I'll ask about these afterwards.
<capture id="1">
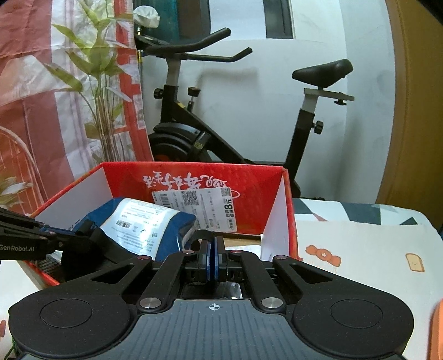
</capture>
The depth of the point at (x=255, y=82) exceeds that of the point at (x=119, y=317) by 88.6 cm.
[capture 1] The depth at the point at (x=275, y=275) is 8.9 cm.
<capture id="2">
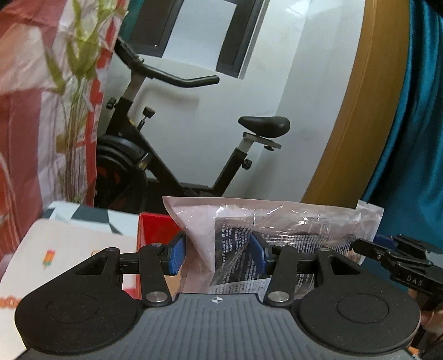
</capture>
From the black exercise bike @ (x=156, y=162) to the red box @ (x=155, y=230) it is 60.5 cm.
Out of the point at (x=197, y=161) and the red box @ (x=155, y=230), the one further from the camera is the point at (x=197, y=161).
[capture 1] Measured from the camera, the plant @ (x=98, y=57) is 50.5 cm away.
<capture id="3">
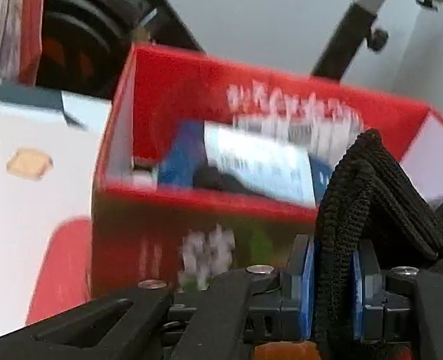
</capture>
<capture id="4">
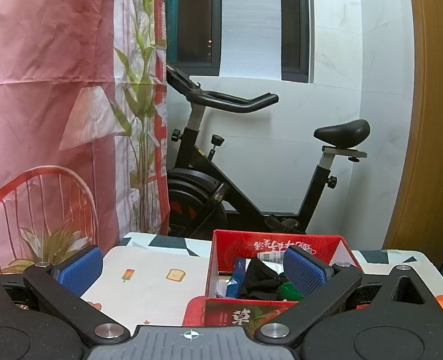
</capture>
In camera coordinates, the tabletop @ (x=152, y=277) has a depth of 63.0 cm.
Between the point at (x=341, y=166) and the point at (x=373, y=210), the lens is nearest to the point at (x=373, y=210).
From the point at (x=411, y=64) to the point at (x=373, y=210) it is 62.6 cm.
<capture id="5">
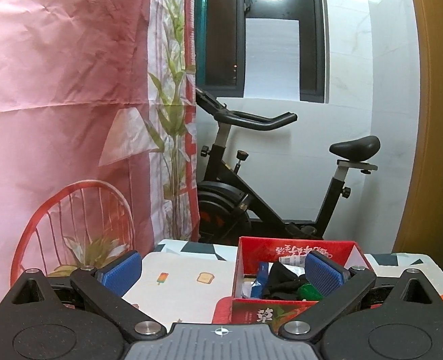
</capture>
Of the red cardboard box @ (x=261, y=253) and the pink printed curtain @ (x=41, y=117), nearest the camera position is the pink printed curtain.
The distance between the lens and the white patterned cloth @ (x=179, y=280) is 63.1 cm.
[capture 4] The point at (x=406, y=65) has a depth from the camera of 78.5 cm.
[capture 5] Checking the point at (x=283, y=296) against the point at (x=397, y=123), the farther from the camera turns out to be the point at (x=397, y=123).
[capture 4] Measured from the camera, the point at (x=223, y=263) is 64.1 cm away.
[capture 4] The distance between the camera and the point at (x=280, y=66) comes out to 141.9 cm.
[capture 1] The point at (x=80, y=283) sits 6.3 cm from the camera.
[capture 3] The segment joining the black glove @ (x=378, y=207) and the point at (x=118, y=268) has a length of 15.7 cm.
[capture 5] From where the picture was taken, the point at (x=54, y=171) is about 35.3 cm away.
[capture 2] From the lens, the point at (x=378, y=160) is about 74.8 cm away.
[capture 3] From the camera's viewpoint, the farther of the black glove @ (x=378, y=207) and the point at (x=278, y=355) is the point at (x=278, y=355).
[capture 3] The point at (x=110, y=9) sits 94.6 cm from the camera.
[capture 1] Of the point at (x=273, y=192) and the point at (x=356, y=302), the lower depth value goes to the point at (x=356, y=302).
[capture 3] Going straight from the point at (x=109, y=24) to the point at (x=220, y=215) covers 82.2 cm.
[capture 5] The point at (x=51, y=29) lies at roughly 28.6 cm from the camera.
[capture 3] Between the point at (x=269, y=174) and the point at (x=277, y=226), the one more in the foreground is the point at (x=277, y=226).
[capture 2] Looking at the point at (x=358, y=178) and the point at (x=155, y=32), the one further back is the point at (x=155, y=32).
